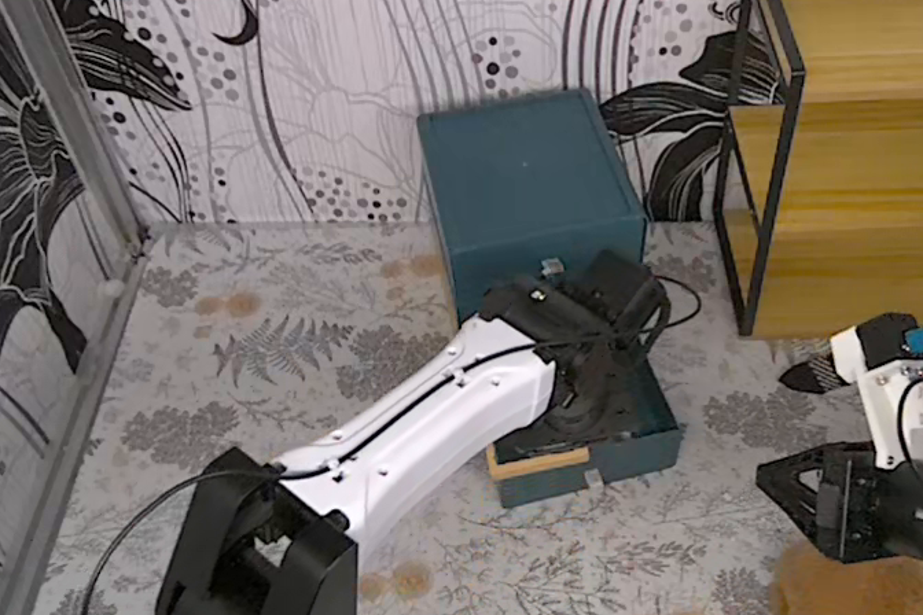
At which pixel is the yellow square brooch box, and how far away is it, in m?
(508, 459), 0.897 m
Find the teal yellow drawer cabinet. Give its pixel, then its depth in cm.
(514, 198), 95.7 cm
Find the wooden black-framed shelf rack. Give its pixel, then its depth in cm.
(845, 191), 100.4 cm
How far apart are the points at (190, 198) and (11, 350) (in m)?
0.30
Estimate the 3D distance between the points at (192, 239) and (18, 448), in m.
0.32
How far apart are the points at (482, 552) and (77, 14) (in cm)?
69.3
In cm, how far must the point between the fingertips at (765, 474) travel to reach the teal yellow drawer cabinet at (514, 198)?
39.6
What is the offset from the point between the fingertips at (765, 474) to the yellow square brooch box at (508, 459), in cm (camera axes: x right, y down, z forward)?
-18.5, 1.9, 21.3
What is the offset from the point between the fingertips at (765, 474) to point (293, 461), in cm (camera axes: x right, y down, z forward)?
-28.0, -3.1, -15.8
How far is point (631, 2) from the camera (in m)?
1.05
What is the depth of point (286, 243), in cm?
123.3
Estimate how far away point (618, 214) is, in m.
0.95
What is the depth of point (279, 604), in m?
0.49
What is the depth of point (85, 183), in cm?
117.7
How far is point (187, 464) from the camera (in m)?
1.03
